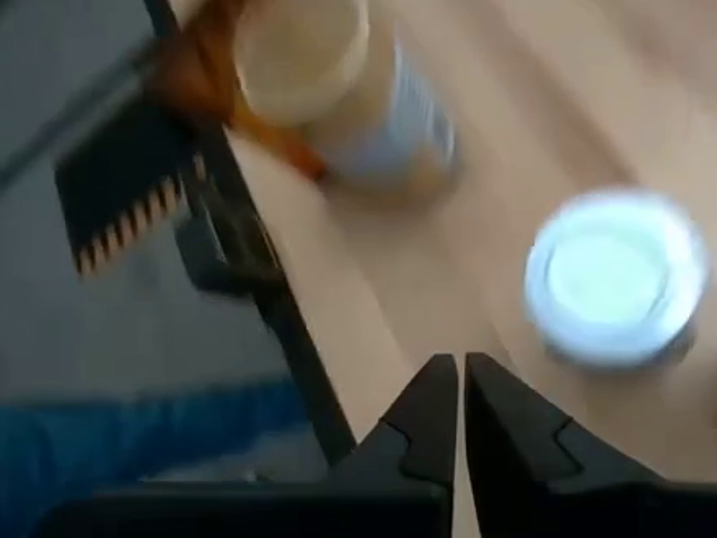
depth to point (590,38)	260 millimetres.
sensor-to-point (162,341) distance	1488 millimetres.
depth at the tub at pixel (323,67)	194 millimetres.
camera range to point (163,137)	1682 millimetres.
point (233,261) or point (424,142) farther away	Point (233,261).
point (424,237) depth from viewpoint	280 millimetres.
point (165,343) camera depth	1483 millimetres.
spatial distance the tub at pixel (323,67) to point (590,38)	152 millimetres.
